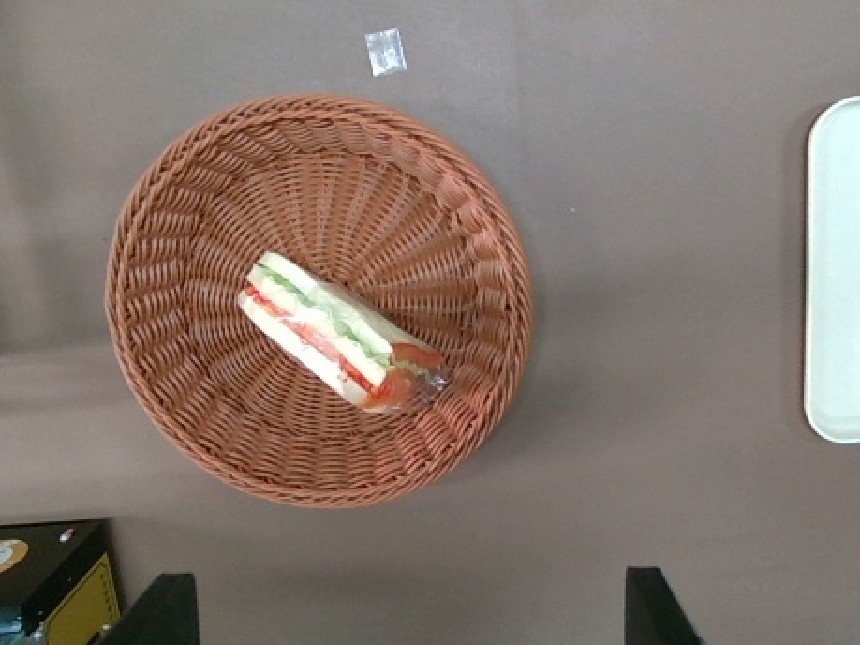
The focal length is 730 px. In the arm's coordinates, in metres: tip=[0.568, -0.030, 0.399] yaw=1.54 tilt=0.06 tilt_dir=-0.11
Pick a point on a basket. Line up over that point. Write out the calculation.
Basket: at (336, 182)
Where the gripper would land: (444, 267)
Error right in the picture ≈ -0.077 m
Error up in the picture ≈ 0.063 m
Picture right, in the arm's axes = (cos(yaw), sin(yaw)) = (cos(1.54), sin(1.54)) = (0.031, 1.000)
Picture up, in the arm's axes = (-sin(yaw), cos(yaw)) = (-1.000, 0.031)
Move = error right × picture right + error up × picture up = -0.077 × (0.031, 1.000) + 0.063 × (-1.000, 0.031) = (-0.065, -0.075) m
Target = tip + move = (0.568, -0.030) + (-0.065, -0.075) = (0.503, -0.105) m
Length of the move = √((-0.065)² + (-0.075)²) = 0.099 m
Already lined up (within 0.02 m)? 0.099 ≥ 0.02, so no
